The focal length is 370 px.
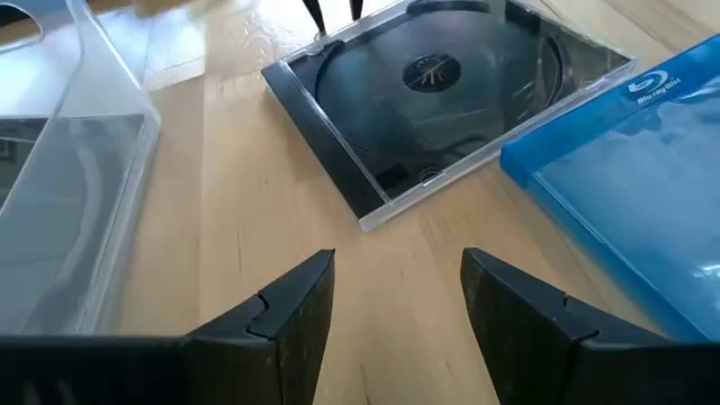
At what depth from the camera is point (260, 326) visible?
63 mm

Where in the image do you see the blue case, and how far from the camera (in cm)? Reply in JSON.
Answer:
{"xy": [641, 192], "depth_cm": 13.2}

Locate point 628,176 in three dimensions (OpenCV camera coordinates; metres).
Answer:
(0.100, -0.012, 0.137)

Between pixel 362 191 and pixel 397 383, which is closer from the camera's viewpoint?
pixel 397 383

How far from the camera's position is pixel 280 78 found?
20.5cm

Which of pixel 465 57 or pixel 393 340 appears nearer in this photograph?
pixel 393 340

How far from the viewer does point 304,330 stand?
76mm

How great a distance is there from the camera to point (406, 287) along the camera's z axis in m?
0.127

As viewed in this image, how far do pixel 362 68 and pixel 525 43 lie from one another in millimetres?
86

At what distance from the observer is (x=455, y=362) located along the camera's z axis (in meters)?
0.111

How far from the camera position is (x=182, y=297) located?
140 mm

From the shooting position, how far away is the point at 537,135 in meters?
0.143

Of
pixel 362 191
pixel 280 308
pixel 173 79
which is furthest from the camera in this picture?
pixel 173 79

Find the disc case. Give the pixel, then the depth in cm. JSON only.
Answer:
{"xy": [439, 91], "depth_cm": 17.9}

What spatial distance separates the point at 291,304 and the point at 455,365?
0.212ft

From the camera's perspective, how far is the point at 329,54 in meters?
0.211

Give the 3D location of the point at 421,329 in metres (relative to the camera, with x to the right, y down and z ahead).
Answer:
(0.019, 0.040, 0.119)

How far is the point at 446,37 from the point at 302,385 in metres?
0.191

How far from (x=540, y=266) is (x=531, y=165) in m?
0.042
